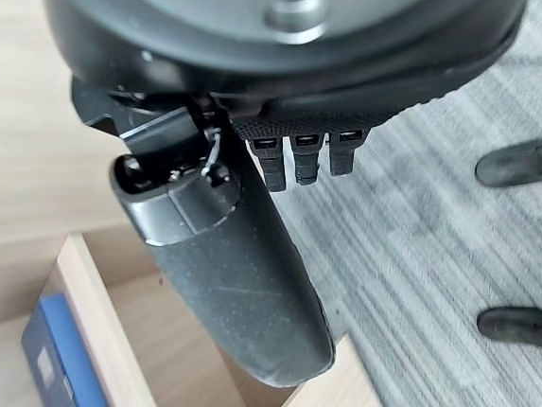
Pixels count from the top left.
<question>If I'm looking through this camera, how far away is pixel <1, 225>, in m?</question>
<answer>0.331 m</answer>
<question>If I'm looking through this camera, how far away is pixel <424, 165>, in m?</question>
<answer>0.568 m</answer>
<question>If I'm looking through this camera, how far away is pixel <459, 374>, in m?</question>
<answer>0.555 m</answer>
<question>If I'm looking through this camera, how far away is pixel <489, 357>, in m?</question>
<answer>0.534 m</answer>
